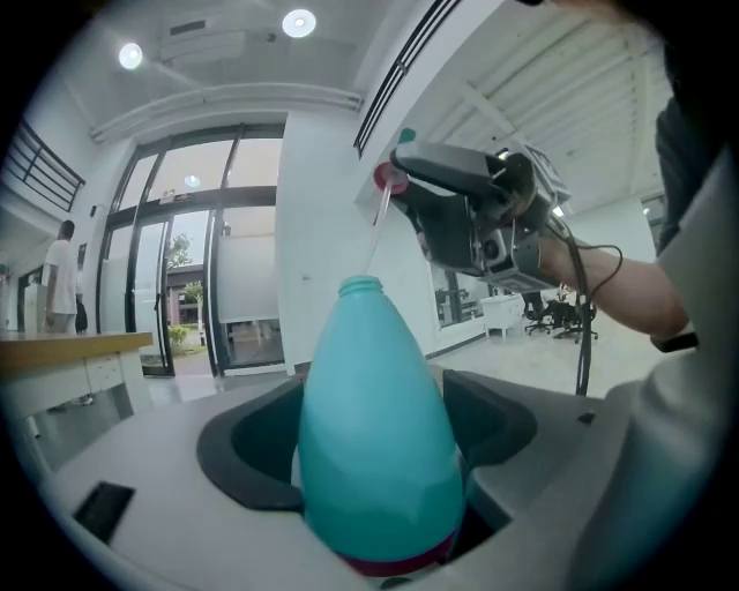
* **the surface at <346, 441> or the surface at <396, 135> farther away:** surface at <396, 135>
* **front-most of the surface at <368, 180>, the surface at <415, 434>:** surface at <415, 434>
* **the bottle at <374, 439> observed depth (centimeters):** 5.5
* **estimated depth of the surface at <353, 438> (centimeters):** 5.6
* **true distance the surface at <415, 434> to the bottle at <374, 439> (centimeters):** 1.6
